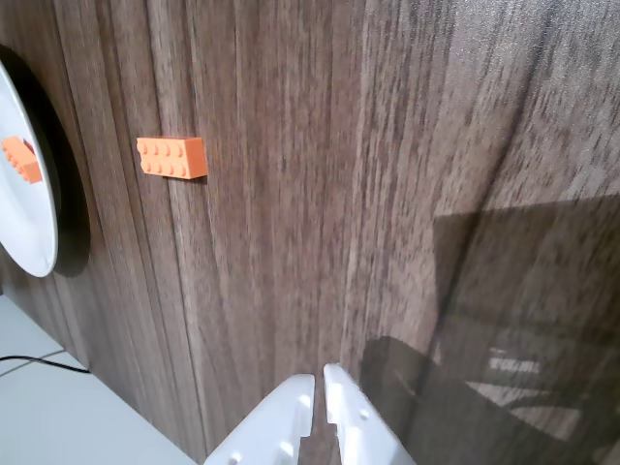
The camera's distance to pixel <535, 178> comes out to 8.6 cm.
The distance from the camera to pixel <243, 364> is 19.4 cm.
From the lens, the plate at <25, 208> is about 31.5 cm away.
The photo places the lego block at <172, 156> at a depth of 15.2 cm.
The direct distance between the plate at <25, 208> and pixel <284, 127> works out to 30.7 cm.
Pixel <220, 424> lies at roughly 23.5 cm from the camera.
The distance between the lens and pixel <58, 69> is 20.7 cm.
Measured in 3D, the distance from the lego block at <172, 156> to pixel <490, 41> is 12.2 cm.
